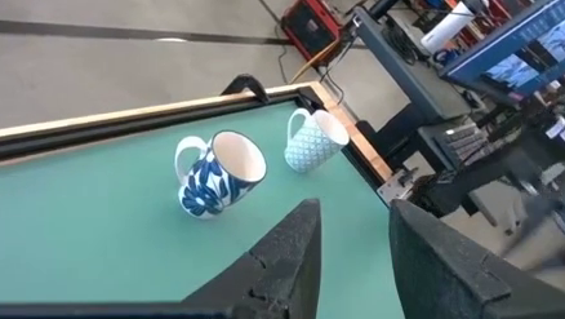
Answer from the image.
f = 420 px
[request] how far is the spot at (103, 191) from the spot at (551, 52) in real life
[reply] about 1.237 m
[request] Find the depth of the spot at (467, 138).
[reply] about 1.352 m
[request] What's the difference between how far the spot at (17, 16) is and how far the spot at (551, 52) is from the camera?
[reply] about 0.618 m
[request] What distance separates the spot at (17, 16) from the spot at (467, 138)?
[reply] about 1.825 m
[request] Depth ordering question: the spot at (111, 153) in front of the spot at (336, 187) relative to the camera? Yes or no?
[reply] yes
